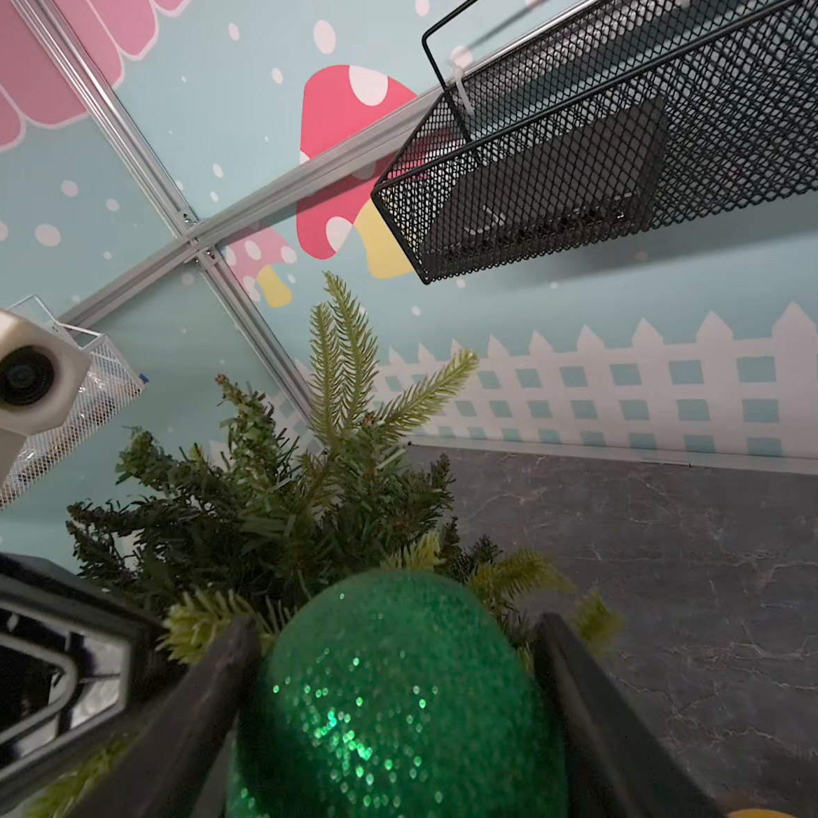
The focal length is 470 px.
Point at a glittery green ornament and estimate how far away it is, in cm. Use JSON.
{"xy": [396, 717], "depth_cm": 6.9}
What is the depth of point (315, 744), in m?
0.068
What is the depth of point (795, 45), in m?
0.192
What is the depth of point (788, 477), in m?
0.462
